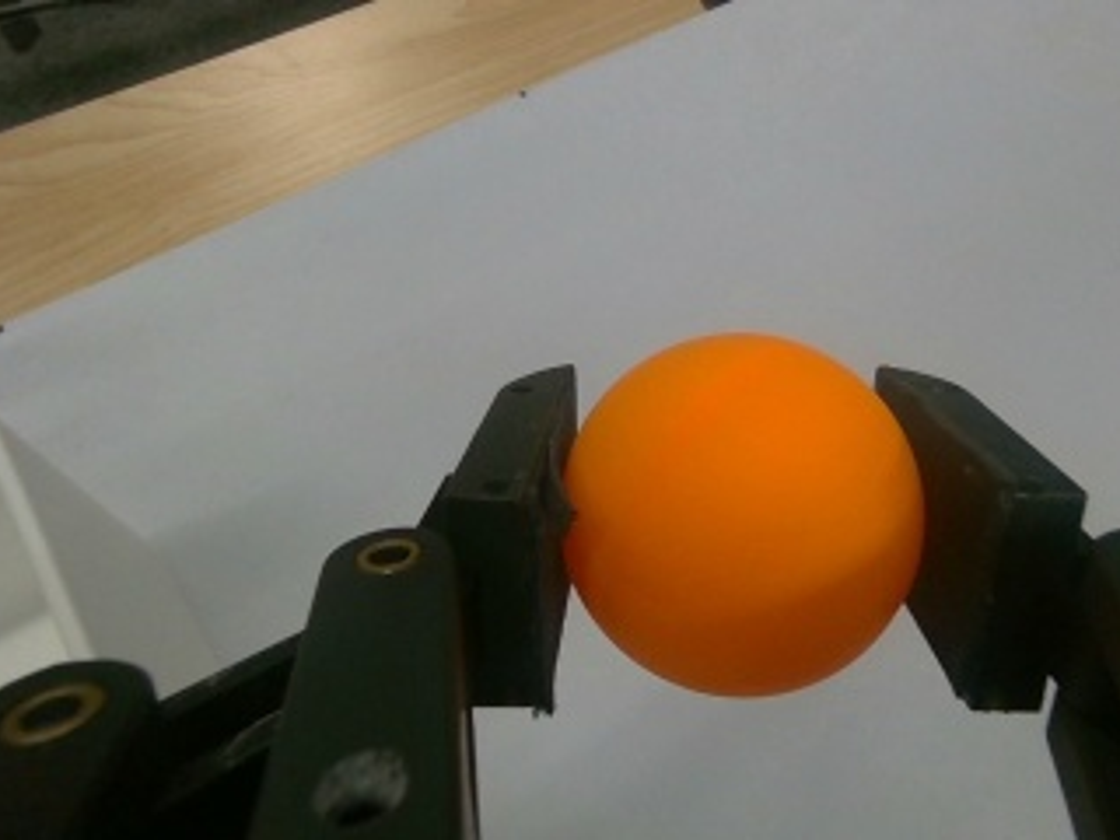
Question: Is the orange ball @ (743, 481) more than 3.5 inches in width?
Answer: nope

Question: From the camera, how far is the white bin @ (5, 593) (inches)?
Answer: 7.7 inches

